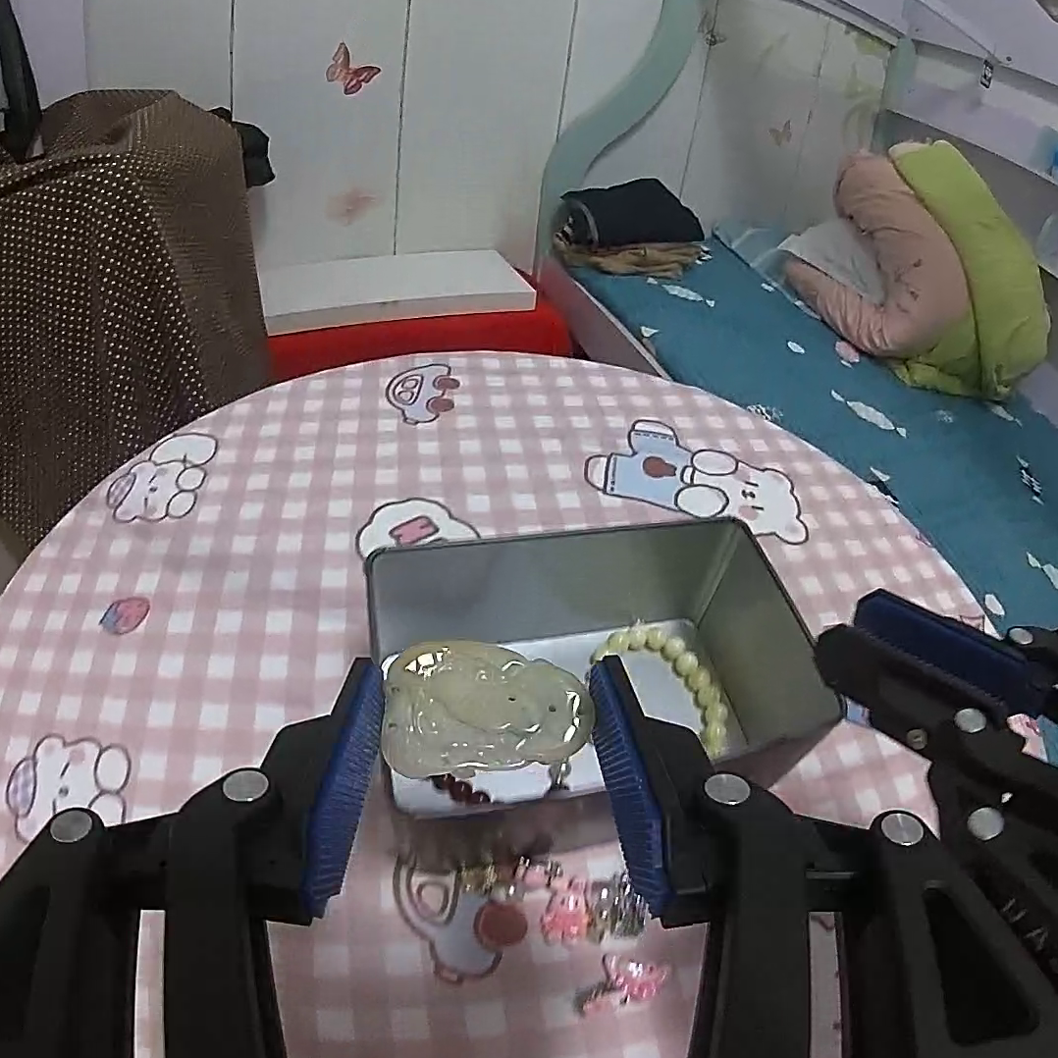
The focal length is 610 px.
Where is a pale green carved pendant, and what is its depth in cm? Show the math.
Position in the image: (485, 715)
Endpoints: (485, 771), (486, 642)
Size in pixels = sqrt((486 - 485)^2 + (771 - 642)^2) = 129 px
Real size: about 2.7 cm
Distance from the camera = focal length * real size / size in pixels = 610 * 2.7 / 129 = 12.8 cm
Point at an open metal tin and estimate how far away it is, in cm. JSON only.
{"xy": [779, 620], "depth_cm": 20.2}
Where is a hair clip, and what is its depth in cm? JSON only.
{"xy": [622, 983], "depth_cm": 15.6}
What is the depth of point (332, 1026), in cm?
14.1
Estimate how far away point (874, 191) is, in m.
1.09
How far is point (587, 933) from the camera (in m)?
0.17
